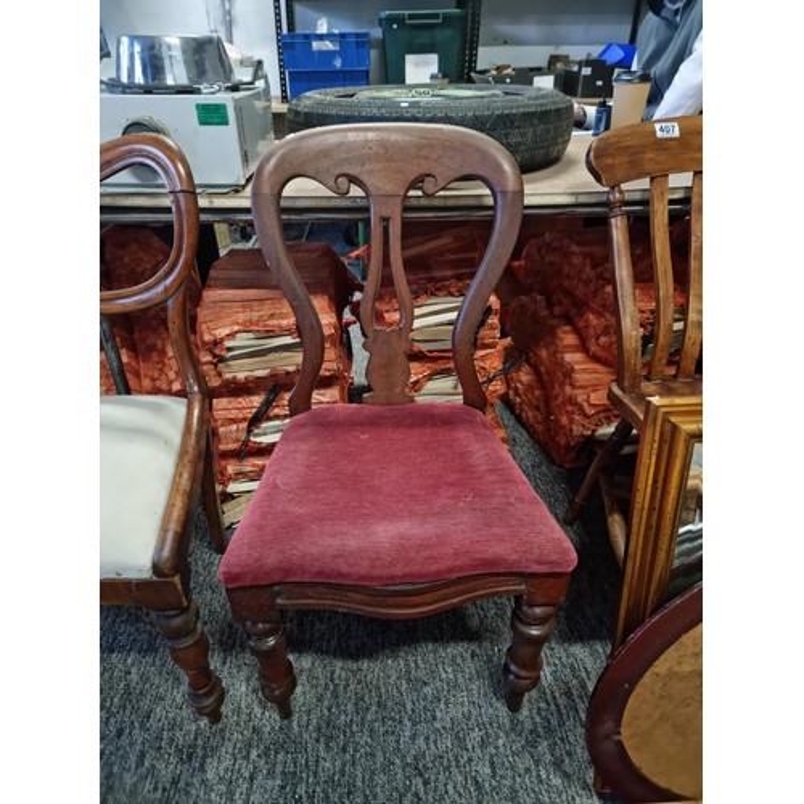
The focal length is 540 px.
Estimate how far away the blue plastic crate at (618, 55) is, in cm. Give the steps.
Edges: (597, 54), (635, 57)
True size ≈ 19.7 cm
Size in pixels = √((635 - 597)² + (57 - 54)²) = 38 px
Depth = focal length · true size / size in pixels = 540 · 19.7 / 38 = 279.9 cm
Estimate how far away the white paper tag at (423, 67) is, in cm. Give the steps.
Edges: (404, 68), (438, 68)
True size ≈ 18.1 cm
Size in pixels = 438 - 404 = 34 px
Depth = focal length · true size / size in pixels = 540 · 18.1 / 34 = 287.5 cm
